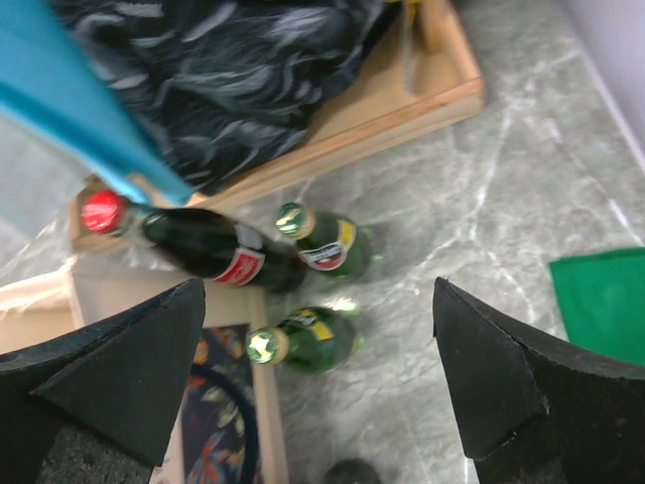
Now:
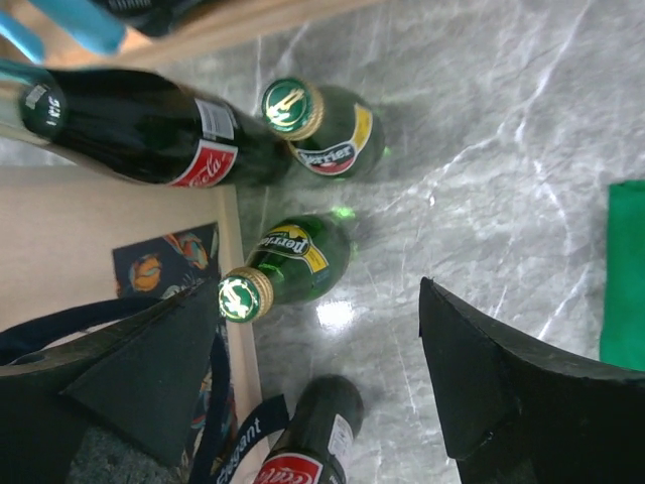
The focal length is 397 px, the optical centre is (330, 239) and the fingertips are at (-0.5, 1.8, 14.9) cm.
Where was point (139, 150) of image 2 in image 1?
[201, 253]
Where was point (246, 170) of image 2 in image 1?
[272, 277]
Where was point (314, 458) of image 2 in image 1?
out of view
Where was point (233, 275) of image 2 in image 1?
[259, 330]
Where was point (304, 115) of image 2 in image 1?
[301, 222]
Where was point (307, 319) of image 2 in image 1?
[326, 405]
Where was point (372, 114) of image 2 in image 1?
[356, 227]
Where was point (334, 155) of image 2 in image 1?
[327, 253]
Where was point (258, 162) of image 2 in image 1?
[280, 272]
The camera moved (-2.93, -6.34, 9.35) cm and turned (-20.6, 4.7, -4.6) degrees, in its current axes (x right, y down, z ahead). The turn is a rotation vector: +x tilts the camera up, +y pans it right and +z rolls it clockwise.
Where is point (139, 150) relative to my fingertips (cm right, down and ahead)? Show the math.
Match in image 1: (201, 253)
Lens distortion: small
Without the rotation = (201, 253) rotated by (20.6, -4.7, 4.6) degrees = (160, 90)
Parallax in y = 90 − 150 = -60 px
Pixels from centre = 90 − 239 = -149 px
Depth = (focal length × move down − pixels from centre × move ahead) / parallax = (397 × (-6.34) − (-149) × 9.35) / (-60) = (-2516.98 − (-1393.15)) / (-60) = -1123.83 / (-60) = 18.7 cm
Right of the camera = (x − centre x) × depth / focal length = (139 − 330) × 18.7 / 397 = -9.0 cm
Down from the camera = (y − centre y) × depth / focal length = (150 − 239) × 18.7 / 397 = -4.2 cm
Offset = (right, down, depth) − fingertips = (-9.0, -4.2, 18.7) − (-0.5, 1.8, 14.9) = (-8.5, -6.0, 3.8) cm
Between the fingers? no
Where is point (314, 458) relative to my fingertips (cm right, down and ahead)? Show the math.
Match in image 1: out of view, so can't triangulate
Estimated depth ≈ 27.5 cm
Right of the camera = (x − centre x) × depth / focal length = (314 − 330) × 27.5 / 397 = -1.1 cm
Down from the camera = (y − centre y) × depth / focal length = (458 − 239) × 27.5 / 397 = 15.2 cm
Offset = (right, down, depth) − fingertips = (-1.1, 15.2, 27.5) − (-0.5, 1.8, 14.9) = (-0.6, 13.4, 12.6) cm
Between the fingers? no
